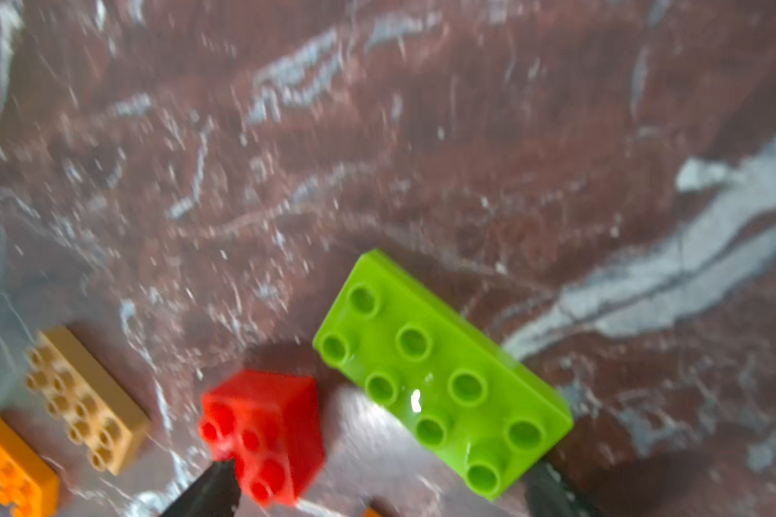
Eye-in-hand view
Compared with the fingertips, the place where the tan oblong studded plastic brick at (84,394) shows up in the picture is higher.
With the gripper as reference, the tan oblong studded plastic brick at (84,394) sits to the left.
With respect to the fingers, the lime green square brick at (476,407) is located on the right.
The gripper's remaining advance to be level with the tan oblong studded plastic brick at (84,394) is 2.2 inches.
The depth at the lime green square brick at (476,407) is 3.4 inches.
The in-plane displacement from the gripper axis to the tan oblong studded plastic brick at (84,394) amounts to 5.2 inches to the left and 1.0 inches down.
